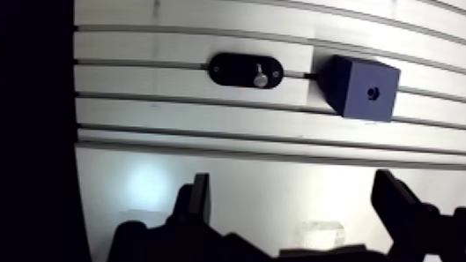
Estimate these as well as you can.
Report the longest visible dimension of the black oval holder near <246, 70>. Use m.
0.108 m
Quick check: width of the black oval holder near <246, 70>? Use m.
0.045 m
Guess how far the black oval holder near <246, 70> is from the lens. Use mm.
456 mm
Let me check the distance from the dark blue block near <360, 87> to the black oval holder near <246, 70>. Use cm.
15.6 cm
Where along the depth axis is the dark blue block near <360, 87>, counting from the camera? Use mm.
411 mm
